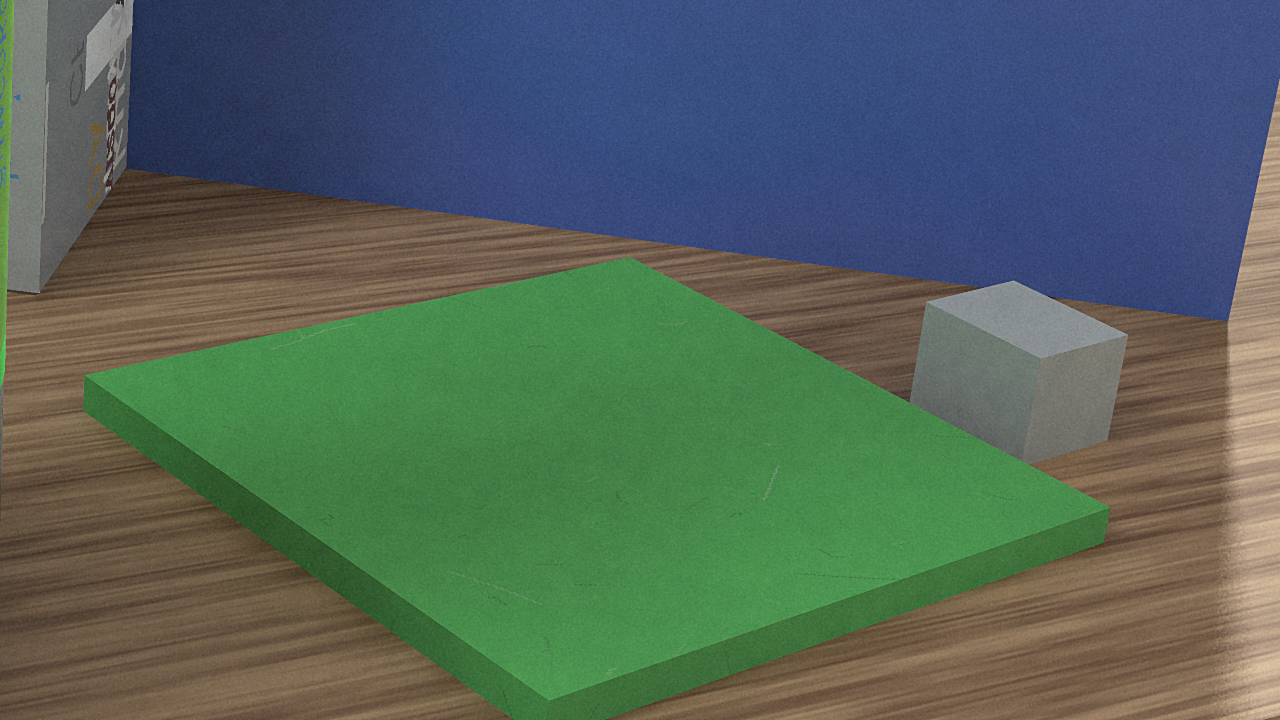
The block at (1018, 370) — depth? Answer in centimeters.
Approx. 42.0 centimeters
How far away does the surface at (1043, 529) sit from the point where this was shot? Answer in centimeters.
Approx. 39.1 centimeters
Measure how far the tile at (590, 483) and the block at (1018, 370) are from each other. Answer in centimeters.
Approx. 7.3 centimeters
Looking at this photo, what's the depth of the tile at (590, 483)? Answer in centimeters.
Approx. 38.8 centimeters
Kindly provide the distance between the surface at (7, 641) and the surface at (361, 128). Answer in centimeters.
Approx. 16.7 centimeters
